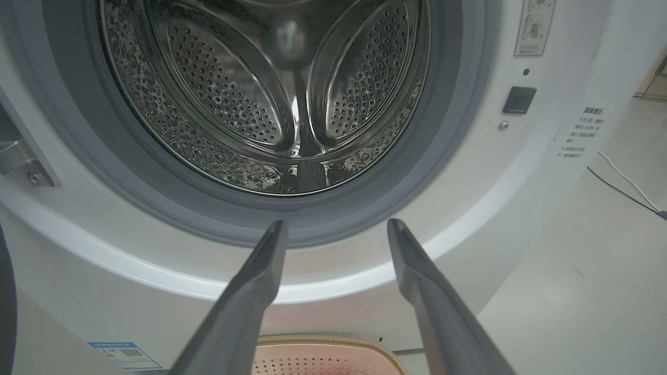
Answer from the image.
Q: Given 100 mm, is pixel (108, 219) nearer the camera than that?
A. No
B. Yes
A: A.
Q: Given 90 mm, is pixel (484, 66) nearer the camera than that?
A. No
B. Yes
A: A.
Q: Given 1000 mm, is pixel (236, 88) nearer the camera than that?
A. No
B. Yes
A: B.
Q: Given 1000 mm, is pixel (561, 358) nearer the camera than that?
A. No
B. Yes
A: B.
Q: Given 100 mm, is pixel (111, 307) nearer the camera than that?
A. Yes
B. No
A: B.
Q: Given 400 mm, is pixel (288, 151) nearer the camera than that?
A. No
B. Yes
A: A.
